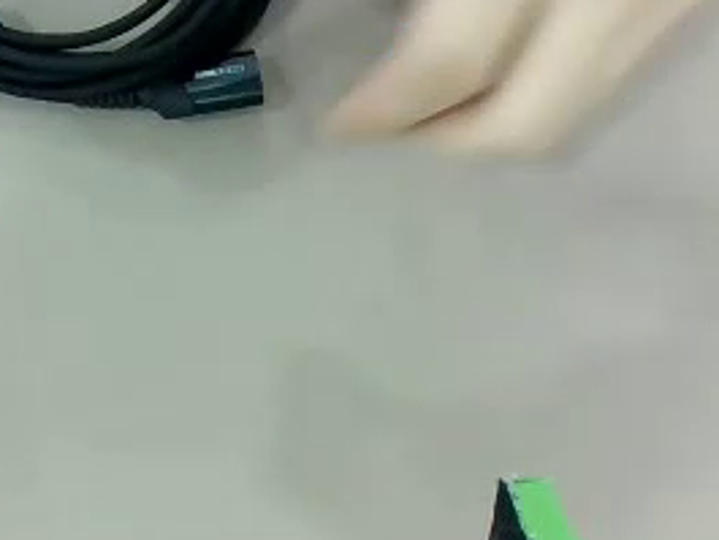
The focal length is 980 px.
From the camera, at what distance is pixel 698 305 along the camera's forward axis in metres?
0.33

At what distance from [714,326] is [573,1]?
5.73 inches

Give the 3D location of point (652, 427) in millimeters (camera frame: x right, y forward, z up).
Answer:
(100, 322, -52)

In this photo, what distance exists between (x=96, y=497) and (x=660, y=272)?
7.76 inches

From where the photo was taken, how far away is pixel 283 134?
0.30m

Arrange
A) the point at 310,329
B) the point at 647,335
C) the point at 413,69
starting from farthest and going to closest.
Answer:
the point at 647,335, the point at 310,329, the point at 413,69

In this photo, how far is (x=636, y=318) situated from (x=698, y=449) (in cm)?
5.2

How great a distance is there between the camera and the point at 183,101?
0.911 feet

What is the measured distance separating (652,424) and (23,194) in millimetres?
218

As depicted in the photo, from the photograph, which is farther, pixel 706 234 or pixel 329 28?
pixel 706 234

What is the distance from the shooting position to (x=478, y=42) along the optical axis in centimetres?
23.4

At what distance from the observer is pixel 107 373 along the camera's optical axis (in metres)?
0.29

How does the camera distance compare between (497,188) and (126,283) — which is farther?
(497,188)

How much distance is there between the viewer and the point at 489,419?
1.016 ft

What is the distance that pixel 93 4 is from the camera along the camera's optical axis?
28.9 cm

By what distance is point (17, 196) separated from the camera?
28.2 cm

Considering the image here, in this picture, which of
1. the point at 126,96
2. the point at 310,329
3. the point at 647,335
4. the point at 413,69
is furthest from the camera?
the point at 647,335

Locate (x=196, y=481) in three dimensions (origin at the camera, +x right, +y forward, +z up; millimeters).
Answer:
(-48, 290, -64)

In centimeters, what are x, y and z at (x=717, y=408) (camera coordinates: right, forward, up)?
(12.6, 32.8, -4.8)

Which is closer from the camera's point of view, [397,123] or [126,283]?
[397,123]

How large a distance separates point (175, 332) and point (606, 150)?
153 millimetres

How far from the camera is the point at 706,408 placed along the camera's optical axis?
32.7 cm

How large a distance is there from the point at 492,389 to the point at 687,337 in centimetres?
7.4
